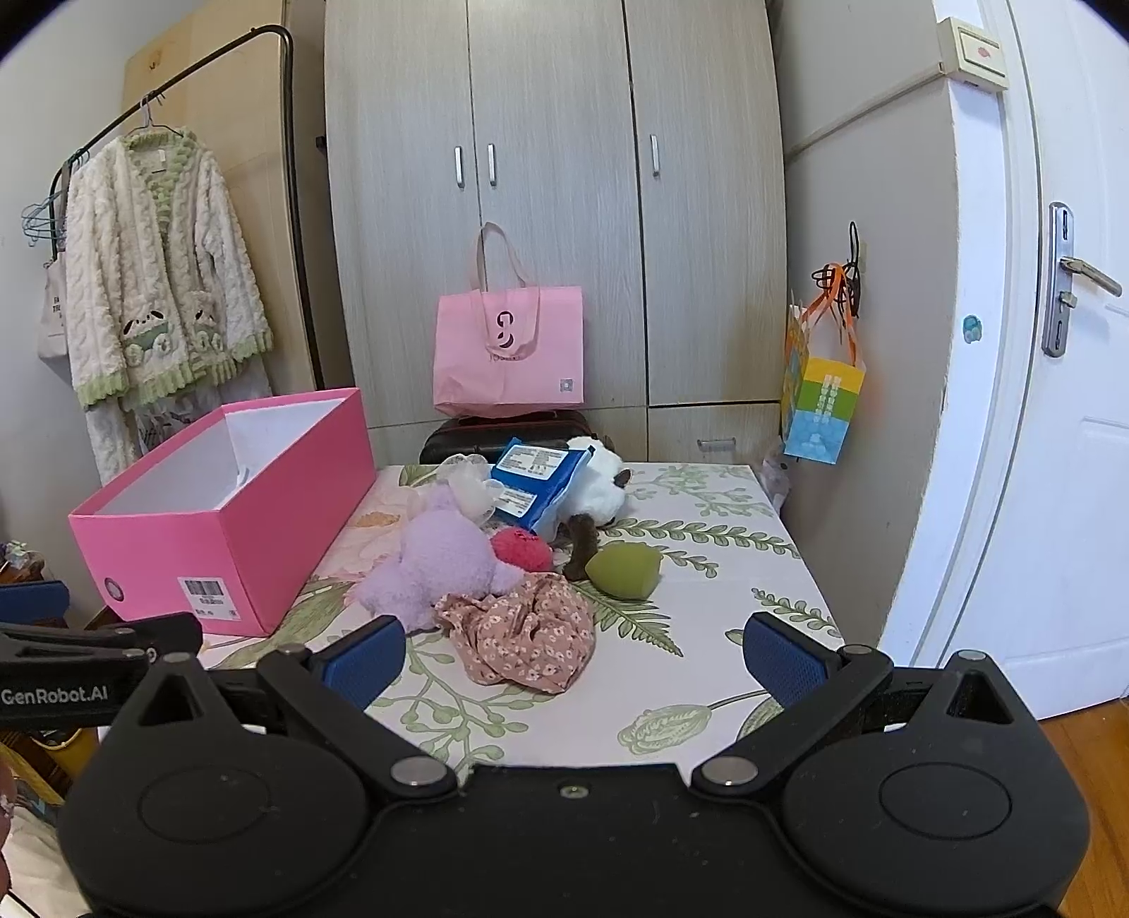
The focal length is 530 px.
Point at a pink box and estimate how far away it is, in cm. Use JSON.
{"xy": [221, 524], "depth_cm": 29.1}
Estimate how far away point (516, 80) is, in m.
0.867
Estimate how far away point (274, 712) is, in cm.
7.2
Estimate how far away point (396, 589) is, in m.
0.338
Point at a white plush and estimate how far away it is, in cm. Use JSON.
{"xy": [593, 492], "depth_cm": 43.5}
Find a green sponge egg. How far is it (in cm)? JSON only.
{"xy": [625, 572], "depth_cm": 36.5}
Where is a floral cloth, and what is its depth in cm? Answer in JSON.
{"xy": [530, 635], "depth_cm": 30.6}
